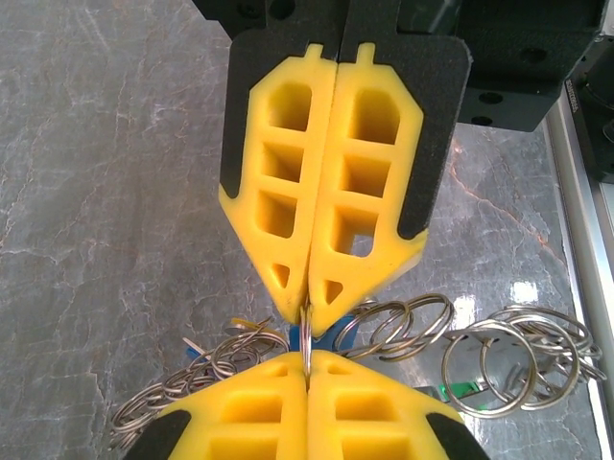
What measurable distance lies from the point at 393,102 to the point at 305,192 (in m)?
0.027

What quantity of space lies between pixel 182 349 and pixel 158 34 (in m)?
0.325

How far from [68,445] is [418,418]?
0.211 meters

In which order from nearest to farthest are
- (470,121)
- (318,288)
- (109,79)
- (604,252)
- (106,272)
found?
(318,288)
(470,121)
(106,272)
(604,252)
(109,79)

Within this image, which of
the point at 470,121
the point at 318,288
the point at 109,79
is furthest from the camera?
the point at 109,79

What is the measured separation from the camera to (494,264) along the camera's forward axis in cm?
25.9

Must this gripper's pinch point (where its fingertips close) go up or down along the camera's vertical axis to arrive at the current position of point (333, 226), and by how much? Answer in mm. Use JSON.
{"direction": "up", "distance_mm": 36}

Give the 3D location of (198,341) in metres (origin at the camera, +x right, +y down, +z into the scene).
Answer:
(-0.062, 0.066, 0.226)

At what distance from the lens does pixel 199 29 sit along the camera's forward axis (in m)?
0.390

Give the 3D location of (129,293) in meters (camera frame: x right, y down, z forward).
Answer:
(-0.110, 0.040, 0.239)

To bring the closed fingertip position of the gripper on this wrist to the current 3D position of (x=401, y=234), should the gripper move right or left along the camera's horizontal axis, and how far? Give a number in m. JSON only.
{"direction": "right", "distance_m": 0.020}

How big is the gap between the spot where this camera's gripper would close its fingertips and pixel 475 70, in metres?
0.094

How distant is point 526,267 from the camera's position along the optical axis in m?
0.258

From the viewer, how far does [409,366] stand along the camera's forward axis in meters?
0.221

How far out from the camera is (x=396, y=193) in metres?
0.080

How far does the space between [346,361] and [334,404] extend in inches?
0.63

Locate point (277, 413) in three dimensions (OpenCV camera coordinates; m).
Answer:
(-0.005, 0.035, 0.072)

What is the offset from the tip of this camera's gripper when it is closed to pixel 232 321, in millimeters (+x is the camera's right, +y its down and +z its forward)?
(-43, 20, 133)

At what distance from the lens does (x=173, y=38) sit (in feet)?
1.244

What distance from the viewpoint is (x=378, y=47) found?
7.6cm

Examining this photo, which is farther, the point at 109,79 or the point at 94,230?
the point at 109,79

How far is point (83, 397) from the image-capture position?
0.681 ft

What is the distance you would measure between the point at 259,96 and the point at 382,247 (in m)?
0.044

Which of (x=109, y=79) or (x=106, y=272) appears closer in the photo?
(x=106, y=272)

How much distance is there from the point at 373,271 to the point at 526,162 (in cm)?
28.9

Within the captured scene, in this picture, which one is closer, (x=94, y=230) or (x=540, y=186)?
(x=94, y=230)

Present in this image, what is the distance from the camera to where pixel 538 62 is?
0.097 m
